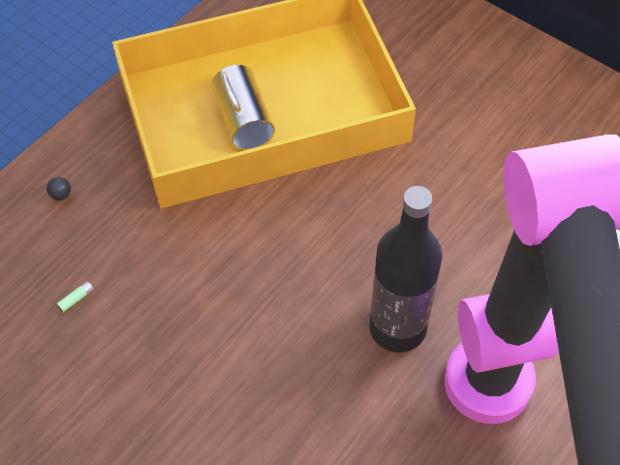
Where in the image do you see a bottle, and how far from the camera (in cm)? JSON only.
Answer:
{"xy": [405, 277], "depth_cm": 114.7}

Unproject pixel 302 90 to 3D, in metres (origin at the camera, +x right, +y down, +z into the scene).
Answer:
(-0.011, -0.216, 1.538)

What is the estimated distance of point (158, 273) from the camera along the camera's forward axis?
1.371 metres

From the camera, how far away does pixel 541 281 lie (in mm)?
975

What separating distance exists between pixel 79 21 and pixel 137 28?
15.5cm

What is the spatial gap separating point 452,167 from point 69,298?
1.873 feet

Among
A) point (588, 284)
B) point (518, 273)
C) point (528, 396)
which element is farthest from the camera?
point (528, 396)

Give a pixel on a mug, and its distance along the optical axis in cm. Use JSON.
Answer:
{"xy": [242, 108], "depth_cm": 143.7}

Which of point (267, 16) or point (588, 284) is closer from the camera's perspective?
point (588, 284)

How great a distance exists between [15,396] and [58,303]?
0.435 ft

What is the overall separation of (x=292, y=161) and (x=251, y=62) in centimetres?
22.1

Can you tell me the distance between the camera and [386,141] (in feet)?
4.822

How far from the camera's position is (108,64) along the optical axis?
2.586m

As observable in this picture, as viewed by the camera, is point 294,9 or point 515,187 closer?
point 515,187

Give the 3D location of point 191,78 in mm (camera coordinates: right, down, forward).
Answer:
(-182, -236, 1551)

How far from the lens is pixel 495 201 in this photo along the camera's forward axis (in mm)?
1432

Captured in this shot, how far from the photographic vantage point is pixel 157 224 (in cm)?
141.3

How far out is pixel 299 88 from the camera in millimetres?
1540

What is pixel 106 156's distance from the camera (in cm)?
147.6
